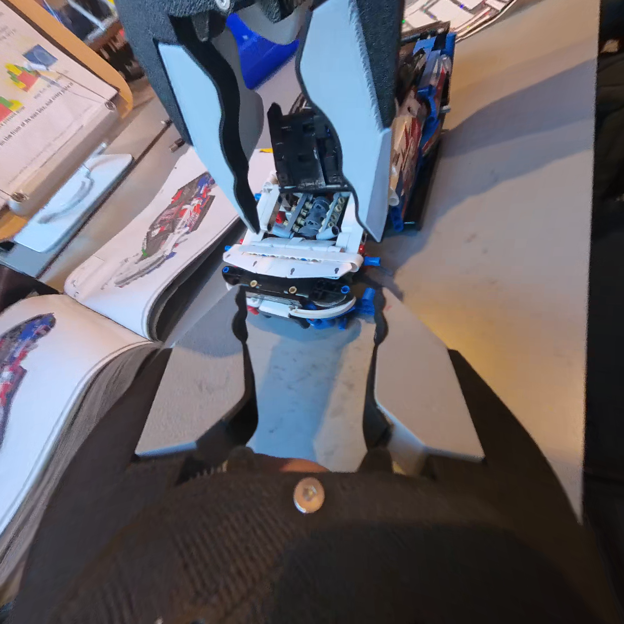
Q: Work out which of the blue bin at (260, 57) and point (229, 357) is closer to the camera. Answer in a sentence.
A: From the camera's viewpoint, the closer of the blue bin at (260, 57) and point (229, 357) is point (229, 357).
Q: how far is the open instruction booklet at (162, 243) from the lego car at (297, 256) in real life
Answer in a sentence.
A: The lego car at (297, 256) and the open instruction booklet at (162, 243) sit about 8.2 in from each other.
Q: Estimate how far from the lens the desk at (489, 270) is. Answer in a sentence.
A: The desk at (489, 270) lies at roughly 6.5 in from the camera.
